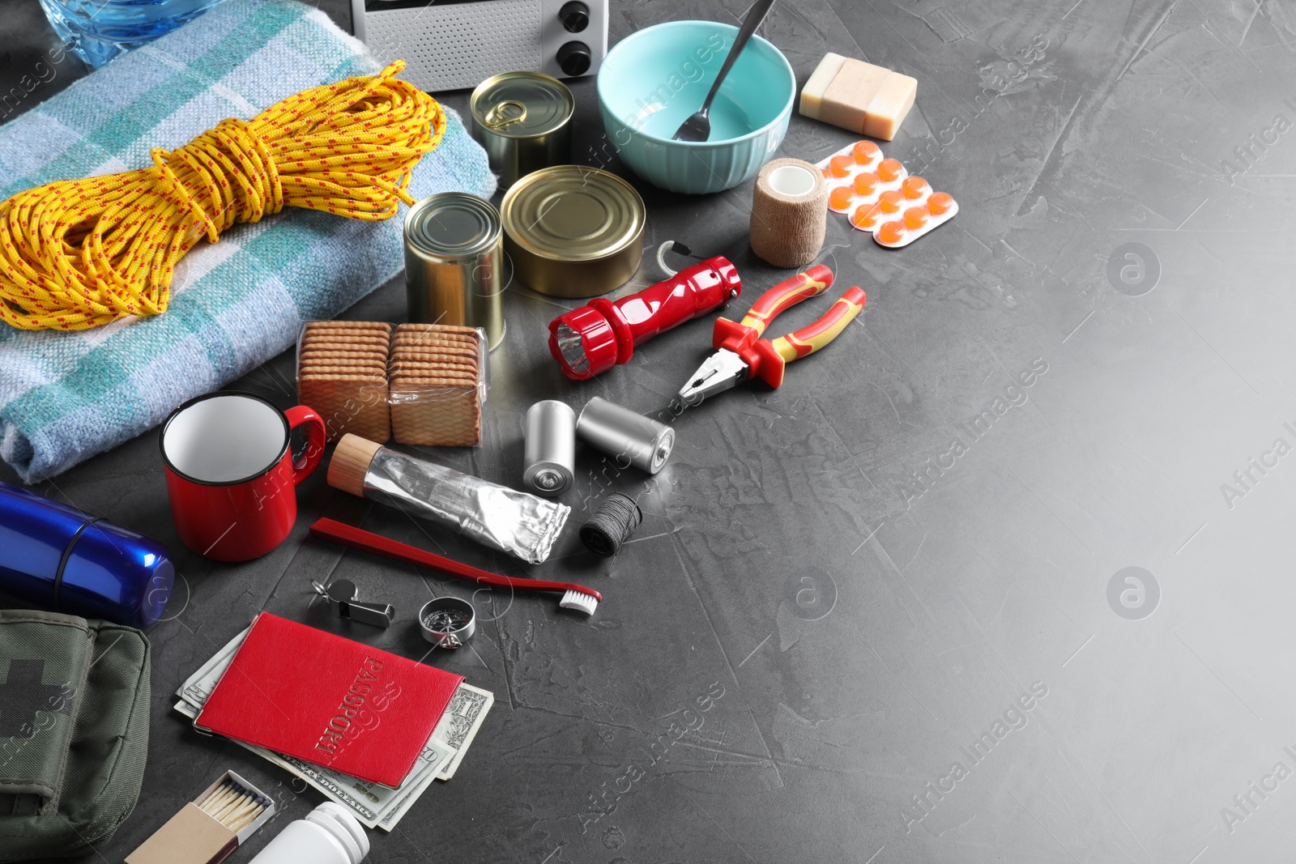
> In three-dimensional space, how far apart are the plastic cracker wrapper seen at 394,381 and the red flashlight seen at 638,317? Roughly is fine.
about 174 mm
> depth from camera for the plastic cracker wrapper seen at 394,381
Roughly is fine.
about 1062 mm
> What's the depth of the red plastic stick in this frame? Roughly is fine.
about 1044 mm
